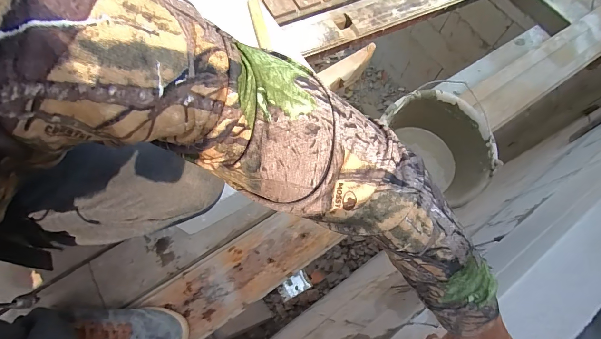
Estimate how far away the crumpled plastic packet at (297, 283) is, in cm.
71.8
